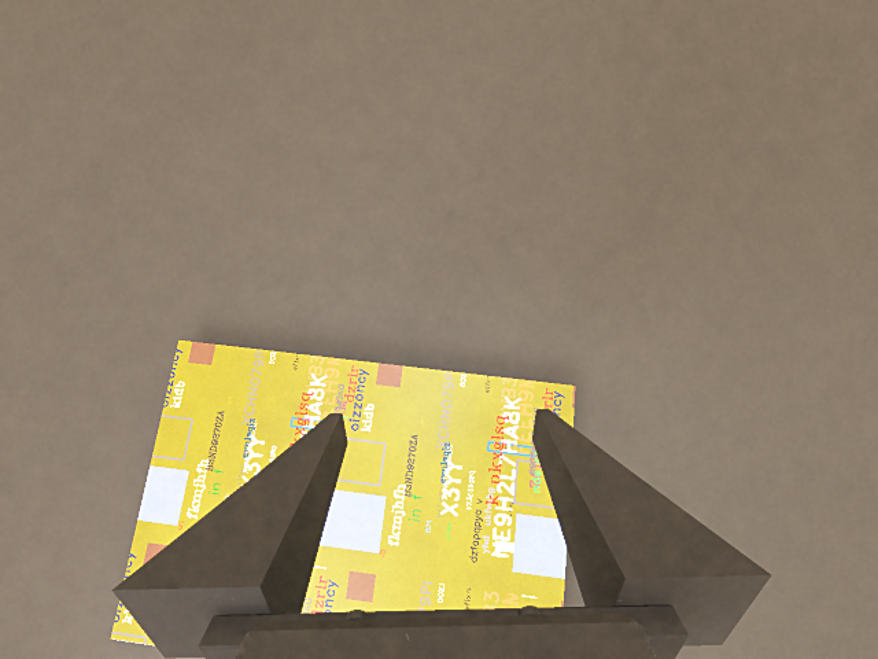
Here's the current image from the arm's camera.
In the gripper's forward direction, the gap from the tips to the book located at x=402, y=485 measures 1.6 centimeters.
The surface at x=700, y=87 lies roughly 26.7 centimeters from the fingertips.
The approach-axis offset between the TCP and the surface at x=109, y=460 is 3.4 centimeters.
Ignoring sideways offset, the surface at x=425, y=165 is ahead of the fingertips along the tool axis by 12.7 centimeters.
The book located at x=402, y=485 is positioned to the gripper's left.
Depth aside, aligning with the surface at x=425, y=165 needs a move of 0.7 centimeters to the left and 9.7 centimeters up.
